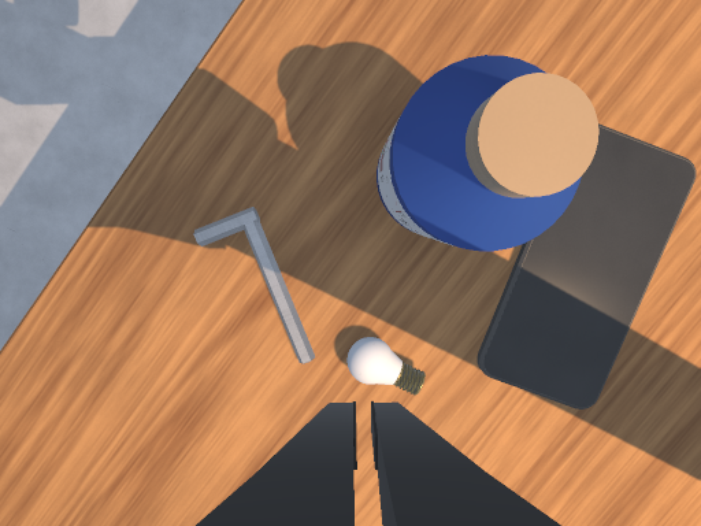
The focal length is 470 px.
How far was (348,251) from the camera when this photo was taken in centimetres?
25.7

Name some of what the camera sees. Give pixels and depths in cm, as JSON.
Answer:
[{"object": "hex key", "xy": [267, 269], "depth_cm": 25.0}, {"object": "phone", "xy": [588, 274], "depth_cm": 25.1}, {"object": "bottle", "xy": [499, 147], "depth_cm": 11.7}, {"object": "bulb", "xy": [382, 366], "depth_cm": 24.0}]

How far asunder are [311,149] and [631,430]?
0.240 metres

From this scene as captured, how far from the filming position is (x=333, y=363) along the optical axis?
264mm

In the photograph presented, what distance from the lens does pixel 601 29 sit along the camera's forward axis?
9.65 inches

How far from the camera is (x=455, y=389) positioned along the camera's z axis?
0.873ft

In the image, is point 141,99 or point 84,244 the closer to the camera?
point 84,244

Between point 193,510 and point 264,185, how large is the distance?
0.628 ft

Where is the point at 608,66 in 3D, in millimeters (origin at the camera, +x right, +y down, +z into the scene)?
(135, -103, 247)

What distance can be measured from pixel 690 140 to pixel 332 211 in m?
0.195

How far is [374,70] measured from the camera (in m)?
0.247

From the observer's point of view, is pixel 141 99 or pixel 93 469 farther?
pixel 141 99

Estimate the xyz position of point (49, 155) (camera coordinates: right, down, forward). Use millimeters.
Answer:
(-576, -206, 903)

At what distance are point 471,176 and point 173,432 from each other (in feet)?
0.740

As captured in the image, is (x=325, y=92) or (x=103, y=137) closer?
(x=325, y=92)

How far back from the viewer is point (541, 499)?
0.273m

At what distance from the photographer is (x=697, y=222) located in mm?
256

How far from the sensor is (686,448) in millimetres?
270
